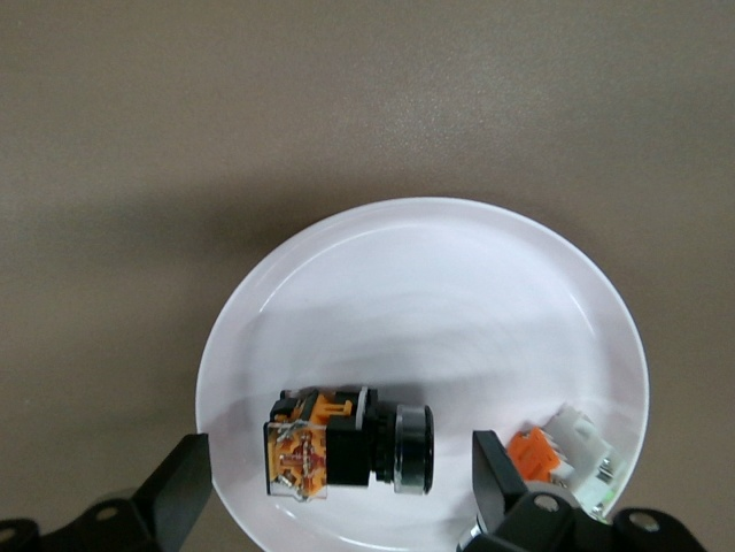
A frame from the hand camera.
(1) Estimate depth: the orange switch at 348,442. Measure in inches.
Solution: roughly 6.8 inches
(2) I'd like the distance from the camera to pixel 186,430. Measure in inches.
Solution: roughly 8.1 inches
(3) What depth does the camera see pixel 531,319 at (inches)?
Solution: roughly 7.4 inches
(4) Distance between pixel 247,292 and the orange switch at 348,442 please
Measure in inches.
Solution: roughly 2.8 inches
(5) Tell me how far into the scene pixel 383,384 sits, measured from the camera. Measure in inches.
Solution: roughly 7.8 inches
